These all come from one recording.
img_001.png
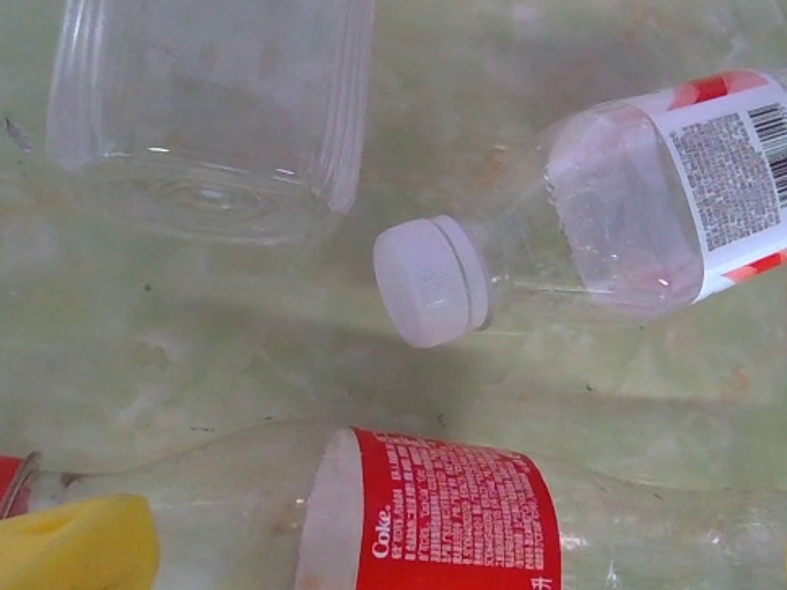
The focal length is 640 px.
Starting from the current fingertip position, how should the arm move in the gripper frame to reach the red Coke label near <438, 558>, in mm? 6 mm left, then 37 mm down, then 17 mm forward
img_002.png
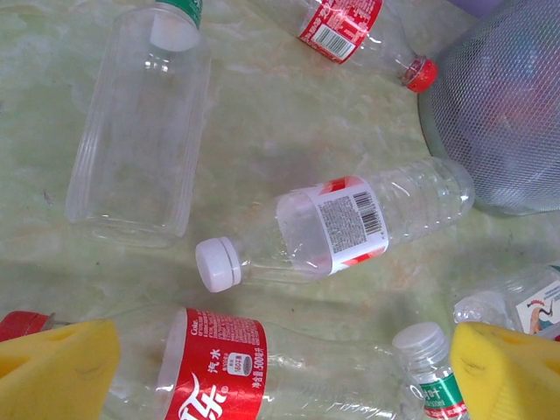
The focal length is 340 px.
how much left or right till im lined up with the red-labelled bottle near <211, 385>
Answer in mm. 35 mm left
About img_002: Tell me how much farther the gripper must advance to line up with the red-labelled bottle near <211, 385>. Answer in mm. 35 mm
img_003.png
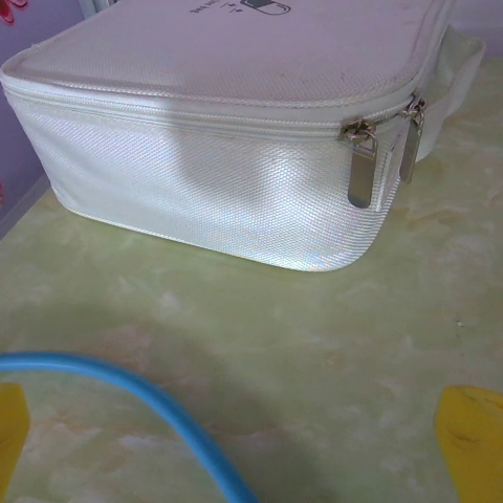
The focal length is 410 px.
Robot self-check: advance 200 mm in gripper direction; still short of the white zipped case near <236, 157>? no
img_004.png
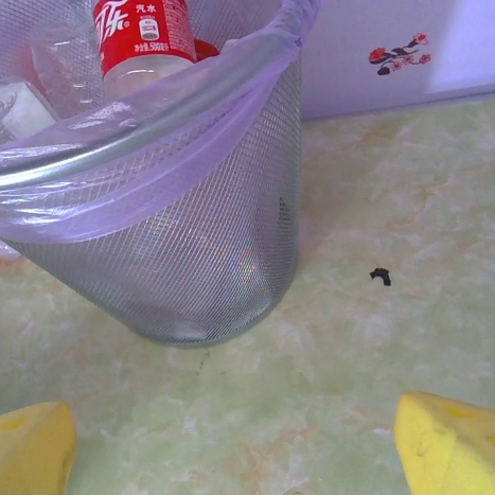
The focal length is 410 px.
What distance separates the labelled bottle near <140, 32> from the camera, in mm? 240 mm
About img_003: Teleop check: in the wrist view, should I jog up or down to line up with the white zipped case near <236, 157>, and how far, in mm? 22 mm up
